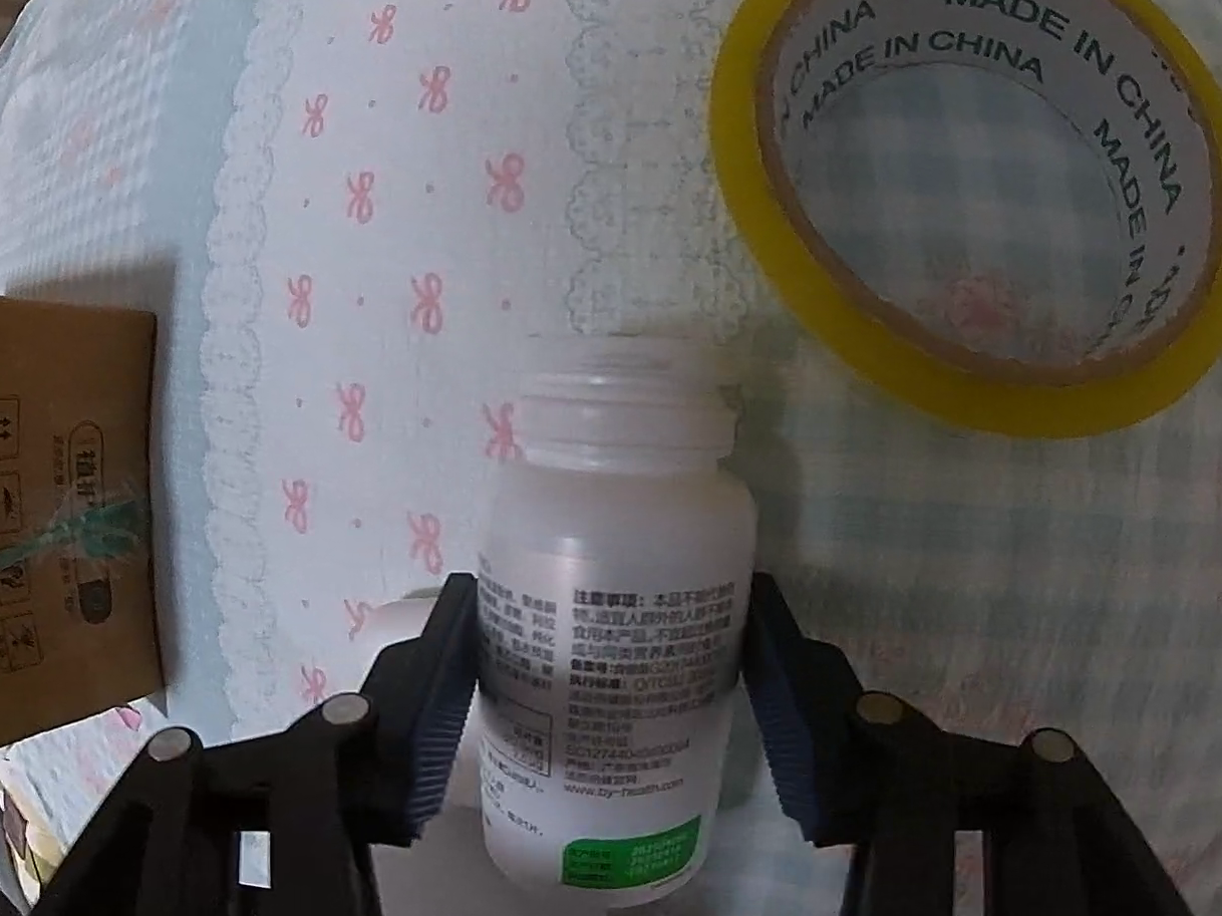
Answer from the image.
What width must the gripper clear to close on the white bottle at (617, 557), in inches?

1.7 inches

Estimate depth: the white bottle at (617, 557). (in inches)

3.4 inches

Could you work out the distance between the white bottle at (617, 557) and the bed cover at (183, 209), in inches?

8.7 inches

